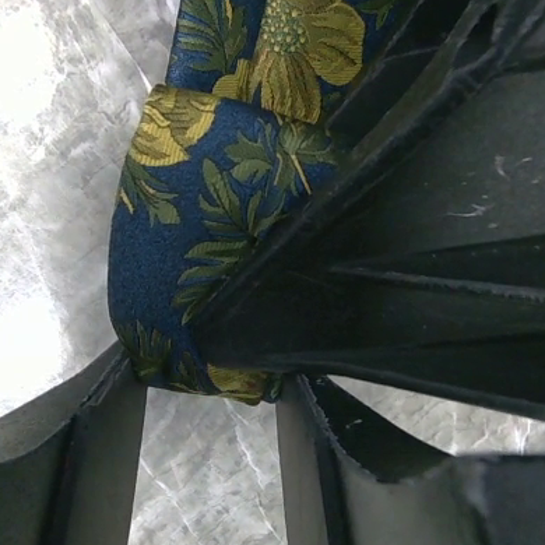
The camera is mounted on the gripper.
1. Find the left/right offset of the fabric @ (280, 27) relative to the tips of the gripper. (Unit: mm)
Just about 15 mm to the right.
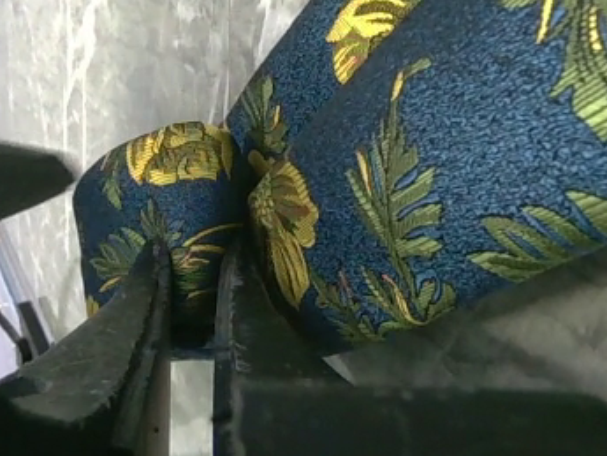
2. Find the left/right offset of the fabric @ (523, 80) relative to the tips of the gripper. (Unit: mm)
Just about 36 mm to the right.
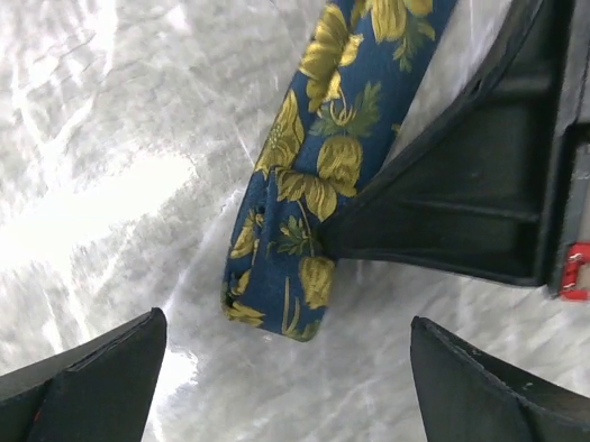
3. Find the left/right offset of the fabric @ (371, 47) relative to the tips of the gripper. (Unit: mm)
Just about 31 mm to the right.
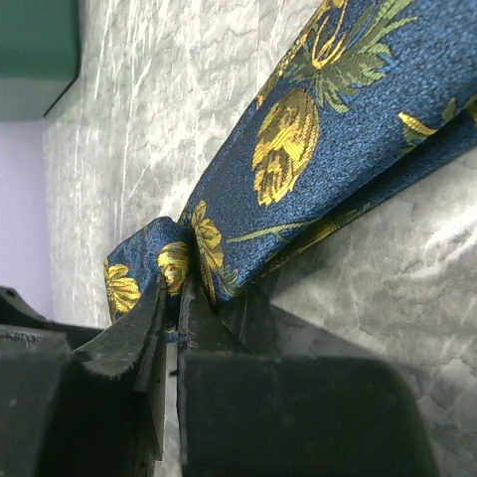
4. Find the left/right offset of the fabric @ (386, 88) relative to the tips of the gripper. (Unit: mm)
Just about 36 mm to the right.
